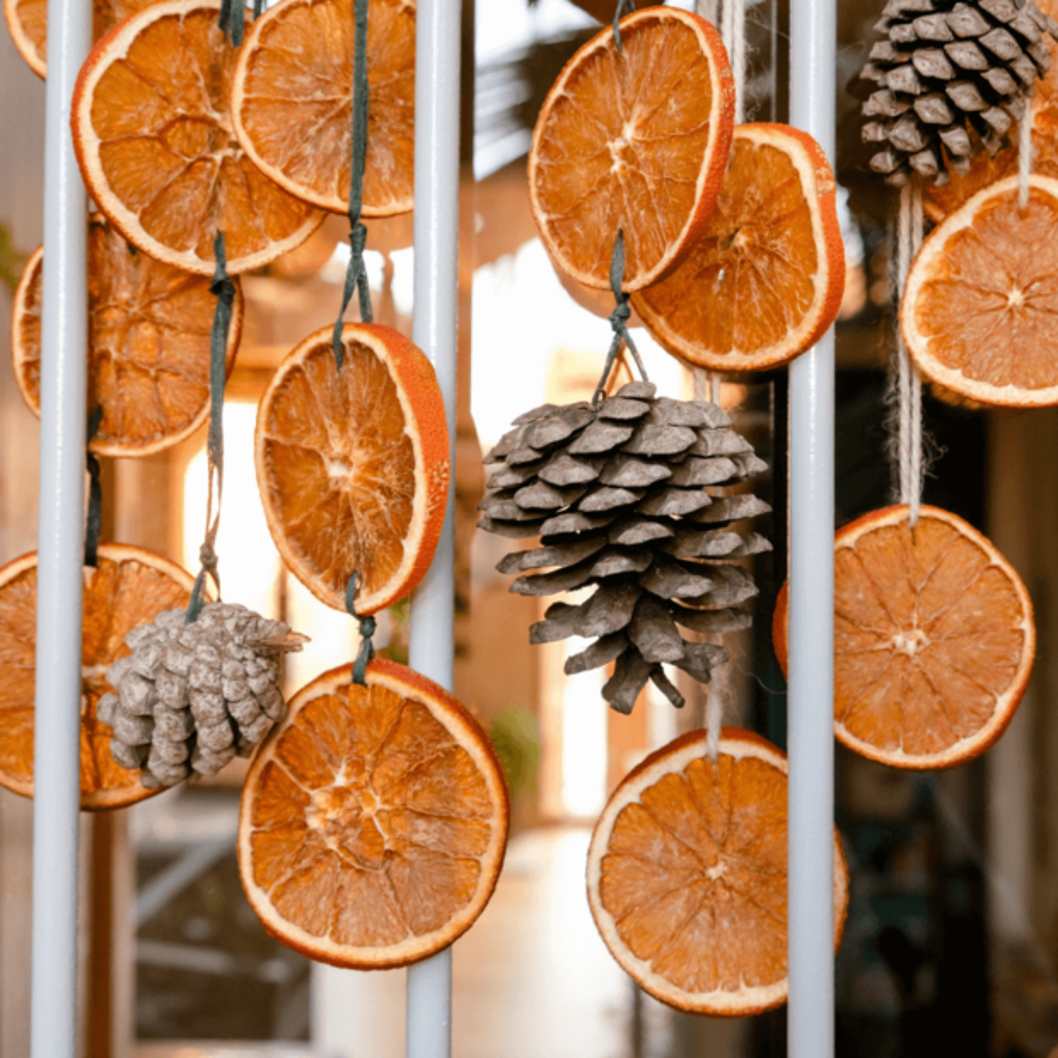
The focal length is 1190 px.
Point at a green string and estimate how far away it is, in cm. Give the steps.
Pixel: (214, 434)
Edges: (190, 623), (220, 236)
Span in pixels = sqrt((220 - 190)**2 + (623 - 236)**2) = 388 px
Physical span ~ 10.5 cm
Depth = focal length * physical span / span in pixels = 1190 * 10.5 / 388 = 32.2 cm
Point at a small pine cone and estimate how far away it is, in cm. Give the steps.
Pixel: (628, 533)
Edges: (582, 403), (681, 703)
Span in pixels = sqrt((681 - 582)**2 + (703 - 403)**2) = 316 px
Physical span ~ 7.5 cm
Depth = focal length * physical span / span in pixels = 1190 * 7.5 / 316 = 28.2 cm
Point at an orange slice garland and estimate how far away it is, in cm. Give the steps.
Pixel: (371, 819)
Edges: (347, 966), (396, 666)
Span in pixels = sqrt((396 - 347)**2 + (966 - 666)**2) = 304 px
Physical span ~ 7.9 cm
Depth = focal length * physical span / span in pixels = 1190 * 7.9 / 304 = 30.9 cm
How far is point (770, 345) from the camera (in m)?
0.308
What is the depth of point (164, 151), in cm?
32.2
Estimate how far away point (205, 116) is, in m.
0.329
